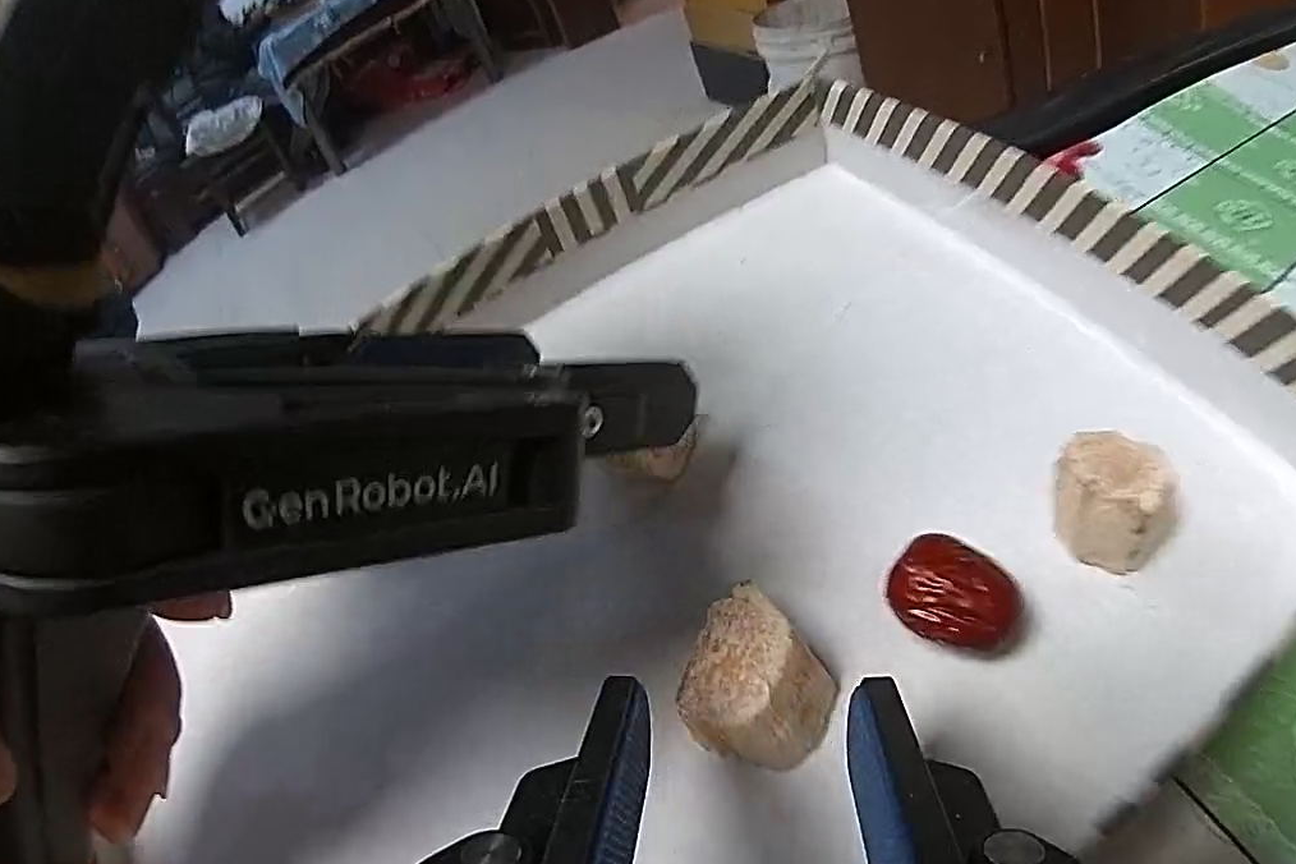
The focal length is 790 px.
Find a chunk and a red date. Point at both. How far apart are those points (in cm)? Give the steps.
Chunk: pixel (753, 689), depth: about 14.1 cm
Red date: pixel (945, 591), depth: about 14.8 cm
Difference in the image plane: about 4.1 cm
Depth difference = 14.8 - 14.1 = 0.7 cm
Straight-line distance = sqrt(difference in the image plane^2 + depth difference^2) = sqrt(4.1^2 + 0.7^2) = 4.2 cm
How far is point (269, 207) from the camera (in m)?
3.126
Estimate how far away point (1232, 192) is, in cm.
23.7
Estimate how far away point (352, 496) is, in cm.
8.4
